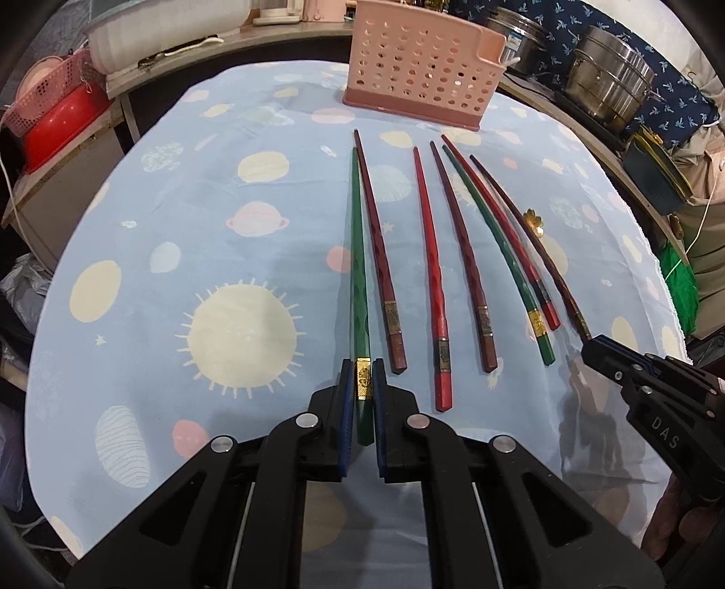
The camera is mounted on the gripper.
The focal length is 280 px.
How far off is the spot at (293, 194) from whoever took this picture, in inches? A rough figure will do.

~8 inches

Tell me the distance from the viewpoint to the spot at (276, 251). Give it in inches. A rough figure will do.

~7 inches

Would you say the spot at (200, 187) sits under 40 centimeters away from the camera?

yes

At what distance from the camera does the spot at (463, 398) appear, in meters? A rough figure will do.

~0.14 meters

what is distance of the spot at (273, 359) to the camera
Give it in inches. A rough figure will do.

~5 inches

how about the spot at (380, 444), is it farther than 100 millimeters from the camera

no

